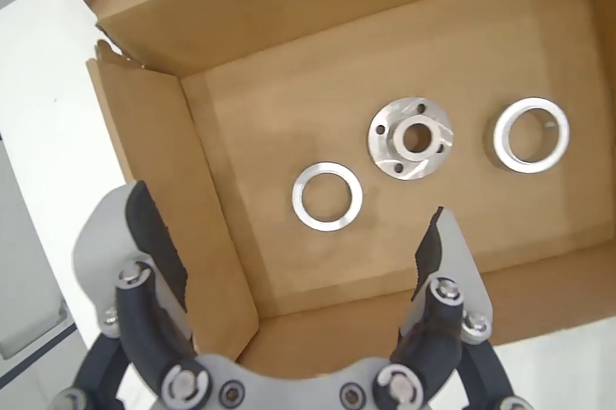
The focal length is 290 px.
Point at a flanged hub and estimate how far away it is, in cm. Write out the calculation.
Pixel: (390, 159)
Opposite edges: (382, 171), (436, 105)
Apparent size = √((436 − 382)² + (171 − 105)²) = 85 px
Real size ≈ 5.6 cm
Distance = focal length × real size / apparent size = 290 × 5.6 / 85 = 19.1 cm
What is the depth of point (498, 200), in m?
0.20
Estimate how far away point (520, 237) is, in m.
0.20
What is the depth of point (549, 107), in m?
0.17
